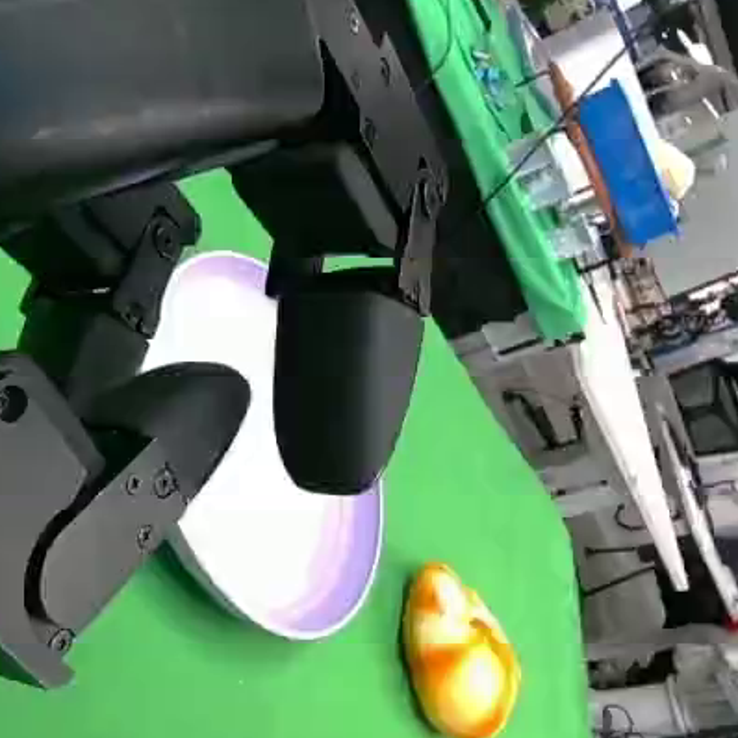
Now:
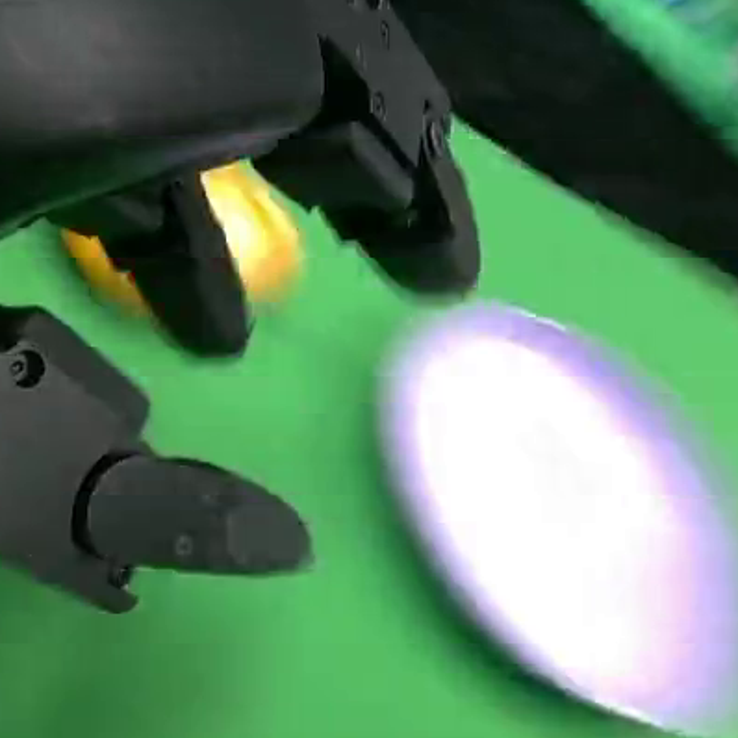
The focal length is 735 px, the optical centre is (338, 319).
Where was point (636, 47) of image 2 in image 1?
[443, 104]
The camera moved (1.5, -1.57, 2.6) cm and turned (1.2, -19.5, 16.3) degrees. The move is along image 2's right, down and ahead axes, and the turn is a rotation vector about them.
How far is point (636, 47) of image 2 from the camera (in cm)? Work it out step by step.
In image 1: (443, 104)
Lens distortion: small
Without the rotation = (443, 104) rotated by (-1.2, 19.5, -16.3) degrees = (644, 40)
Parallax in x = 644 - 636 = 8 px, too small to triangulate
Depth ≈ 81.5 cm
